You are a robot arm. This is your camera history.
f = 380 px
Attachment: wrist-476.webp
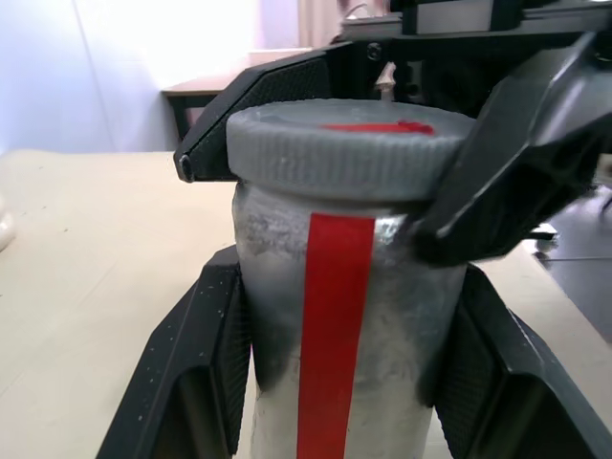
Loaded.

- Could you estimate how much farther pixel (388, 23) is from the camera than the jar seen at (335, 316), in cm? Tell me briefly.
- 5.3 cm farther.
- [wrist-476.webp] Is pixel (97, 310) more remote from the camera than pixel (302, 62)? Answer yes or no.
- yes
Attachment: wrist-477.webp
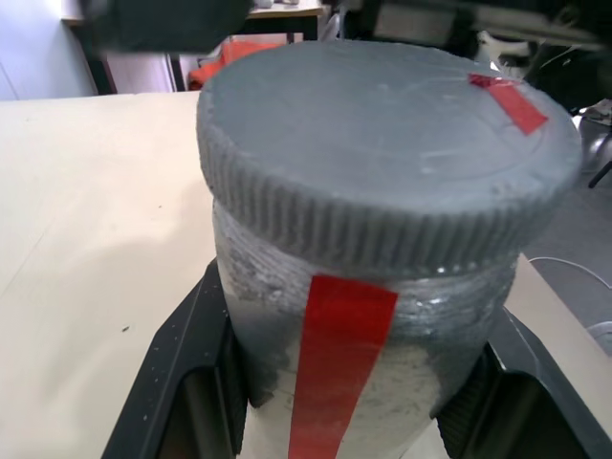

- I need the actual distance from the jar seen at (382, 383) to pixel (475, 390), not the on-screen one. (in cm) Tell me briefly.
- Straight line: 1.8 cm.
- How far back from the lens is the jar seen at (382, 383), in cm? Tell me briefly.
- Approximately 5.7 cm.
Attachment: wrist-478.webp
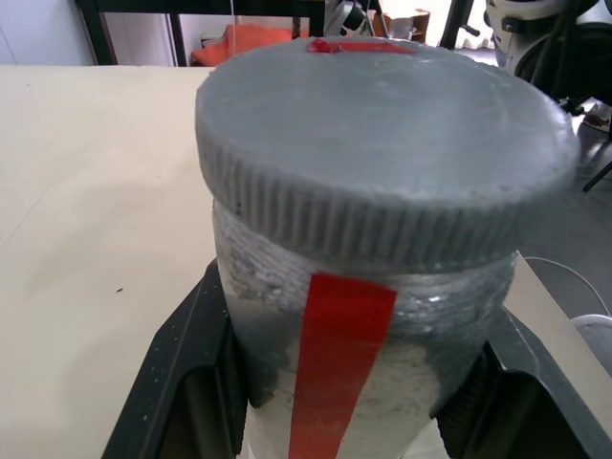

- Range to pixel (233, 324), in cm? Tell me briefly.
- It's roughly 6.3 cm from the lens.
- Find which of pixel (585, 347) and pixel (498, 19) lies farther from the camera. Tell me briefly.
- Pixel (498, 19) is the farther one.
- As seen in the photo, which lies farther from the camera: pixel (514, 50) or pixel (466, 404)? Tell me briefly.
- Pixel (514, 50) is further.
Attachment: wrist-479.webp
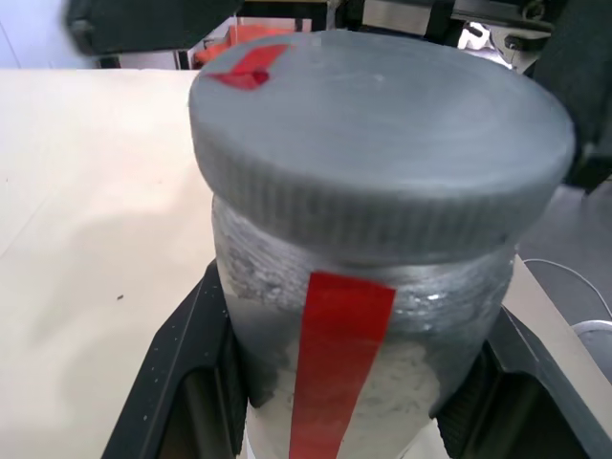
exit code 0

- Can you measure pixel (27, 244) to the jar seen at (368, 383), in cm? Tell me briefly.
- 31.1 cm
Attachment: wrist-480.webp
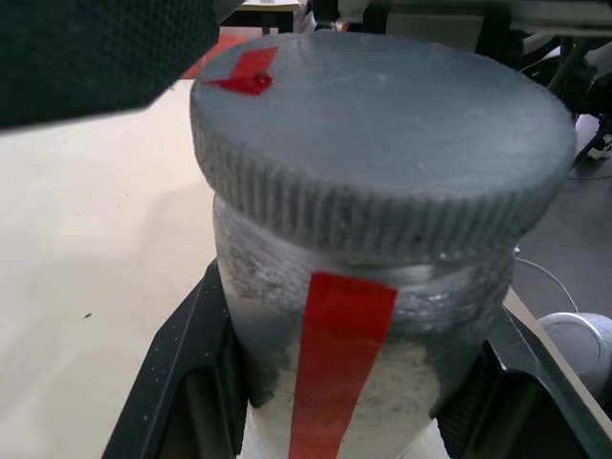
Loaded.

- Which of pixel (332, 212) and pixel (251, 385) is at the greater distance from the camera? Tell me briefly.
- pixel (251, 385)
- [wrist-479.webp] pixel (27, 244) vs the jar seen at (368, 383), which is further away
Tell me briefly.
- Pixel (27, 244) sits farther back.
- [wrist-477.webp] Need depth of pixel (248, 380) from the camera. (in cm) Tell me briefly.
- Roughly 6.9 cm from the viewpoint.
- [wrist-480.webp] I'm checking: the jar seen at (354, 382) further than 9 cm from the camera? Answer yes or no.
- no
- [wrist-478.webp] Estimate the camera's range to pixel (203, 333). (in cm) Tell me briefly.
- Pixel (203, 333) sits about 6.2 cm away.
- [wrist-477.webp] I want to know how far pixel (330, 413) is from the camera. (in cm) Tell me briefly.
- The depth is 6.0 cm.
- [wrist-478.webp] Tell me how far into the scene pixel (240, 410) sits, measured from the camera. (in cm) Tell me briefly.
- Pixel (240, 410) sits about 7.0 cm away.
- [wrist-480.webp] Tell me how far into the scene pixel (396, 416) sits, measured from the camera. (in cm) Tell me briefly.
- Approximately 6.2 cm.
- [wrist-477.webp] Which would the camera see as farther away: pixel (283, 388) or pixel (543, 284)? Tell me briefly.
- Pixel (543, 284), I'd say.
